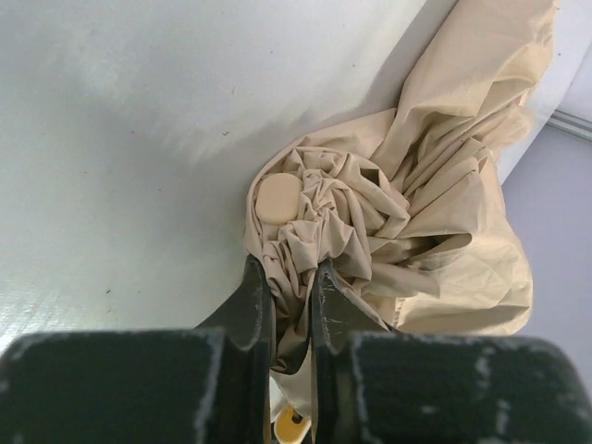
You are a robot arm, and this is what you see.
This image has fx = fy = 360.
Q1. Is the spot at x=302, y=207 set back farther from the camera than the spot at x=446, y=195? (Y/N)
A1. N

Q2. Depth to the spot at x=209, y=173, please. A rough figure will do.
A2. 116 mm

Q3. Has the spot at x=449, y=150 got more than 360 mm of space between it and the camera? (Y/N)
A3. N

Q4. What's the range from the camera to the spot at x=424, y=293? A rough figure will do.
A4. 171 mm

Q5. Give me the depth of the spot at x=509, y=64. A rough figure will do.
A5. 180 mm

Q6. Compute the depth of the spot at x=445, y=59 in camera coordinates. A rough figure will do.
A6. 171 mm

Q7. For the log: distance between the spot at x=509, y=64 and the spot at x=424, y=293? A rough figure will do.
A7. 124 mm

